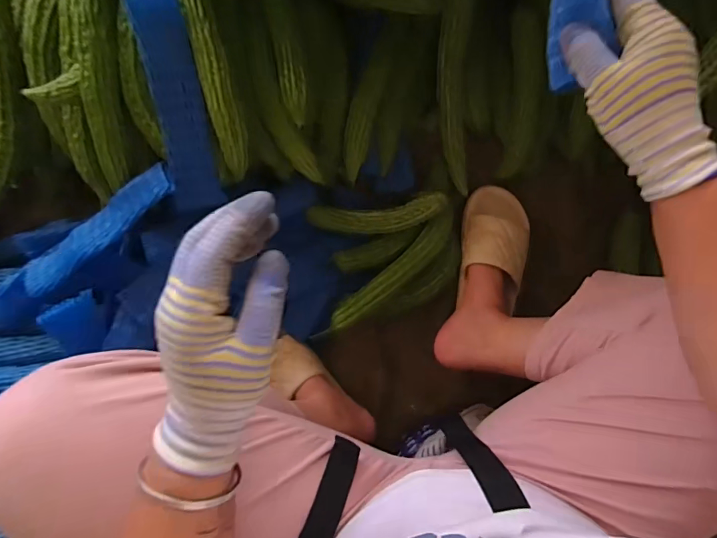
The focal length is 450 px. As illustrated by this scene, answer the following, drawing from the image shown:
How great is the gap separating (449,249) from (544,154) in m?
0.199

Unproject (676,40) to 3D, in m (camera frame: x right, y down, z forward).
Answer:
(0.196, -0.141, 0.262)

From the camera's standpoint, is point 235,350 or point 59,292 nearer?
point 235,350

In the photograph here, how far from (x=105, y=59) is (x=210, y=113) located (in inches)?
4.85

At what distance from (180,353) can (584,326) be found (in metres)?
0.415

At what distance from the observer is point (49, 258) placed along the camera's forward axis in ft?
2.052

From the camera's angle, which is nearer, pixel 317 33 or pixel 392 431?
pixel 317 33

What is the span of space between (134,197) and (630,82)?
53.6 cm

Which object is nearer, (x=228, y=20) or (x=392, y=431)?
(x=228, y=20)

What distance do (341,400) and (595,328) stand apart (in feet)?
1.151

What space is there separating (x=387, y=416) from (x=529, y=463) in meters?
0.301

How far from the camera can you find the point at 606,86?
0.283 m

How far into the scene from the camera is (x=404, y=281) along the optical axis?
2.152 feet

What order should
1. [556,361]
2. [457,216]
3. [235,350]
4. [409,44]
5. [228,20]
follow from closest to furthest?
[235,350] → [556,361] → [228,20] → [409,44] → [457,216]

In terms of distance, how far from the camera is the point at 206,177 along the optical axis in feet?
1.903

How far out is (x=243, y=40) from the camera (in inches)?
22.85

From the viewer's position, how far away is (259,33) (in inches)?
23.69

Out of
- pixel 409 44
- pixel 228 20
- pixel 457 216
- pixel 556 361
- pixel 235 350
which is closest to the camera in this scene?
pixel 235 350

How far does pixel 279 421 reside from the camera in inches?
16.97

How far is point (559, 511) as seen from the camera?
1.161 feet

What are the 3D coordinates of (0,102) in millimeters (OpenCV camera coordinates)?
(-445, -208, 610)

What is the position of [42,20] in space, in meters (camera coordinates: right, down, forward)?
(-0.374, -0.297, 0.578)

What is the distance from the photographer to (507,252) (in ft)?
2.049
